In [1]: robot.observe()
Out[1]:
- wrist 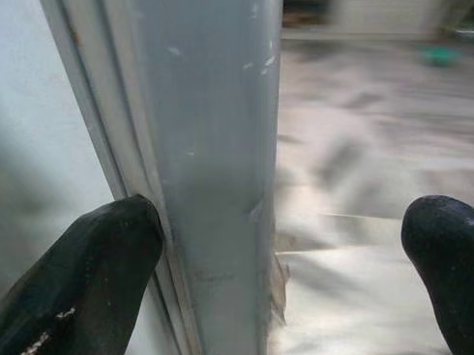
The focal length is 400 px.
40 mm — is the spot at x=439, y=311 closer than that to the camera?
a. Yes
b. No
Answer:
b. No
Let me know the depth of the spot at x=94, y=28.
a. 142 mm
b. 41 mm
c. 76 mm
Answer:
c. 76 mm
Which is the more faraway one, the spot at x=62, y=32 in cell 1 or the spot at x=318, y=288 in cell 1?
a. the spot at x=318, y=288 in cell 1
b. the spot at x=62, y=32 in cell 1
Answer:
a. the spot at x=318, y=288 in cell 1
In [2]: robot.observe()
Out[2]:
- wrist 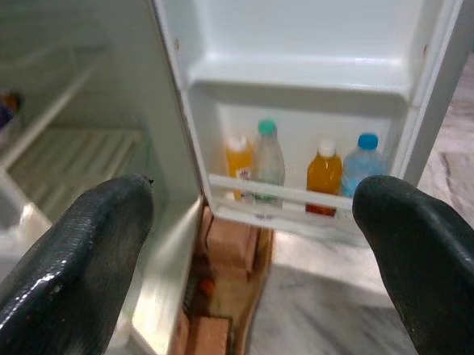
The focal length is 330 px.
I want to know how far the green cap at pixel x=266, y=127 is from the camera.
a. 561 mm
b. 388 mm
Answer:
a. 561 mm
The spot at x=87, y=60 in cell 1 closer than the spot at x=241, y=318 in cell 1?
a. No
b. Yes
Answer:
b. Yes
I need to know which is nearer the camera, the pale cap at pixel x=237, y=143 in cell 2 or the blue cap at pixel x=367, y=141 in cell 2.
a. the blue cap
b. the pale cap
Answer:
a. the blue cap
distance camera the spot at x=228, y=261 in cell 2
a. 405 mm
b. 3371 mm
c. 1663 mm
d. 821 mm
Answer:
d. 821 mm
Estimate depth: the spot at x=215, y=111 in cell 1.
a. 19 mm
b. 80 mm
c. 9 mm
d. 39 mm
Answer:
b. 80 mm
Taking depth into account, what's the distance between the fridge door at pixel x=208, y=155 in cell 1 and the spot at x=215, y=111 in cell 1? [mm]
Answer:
11 mm.
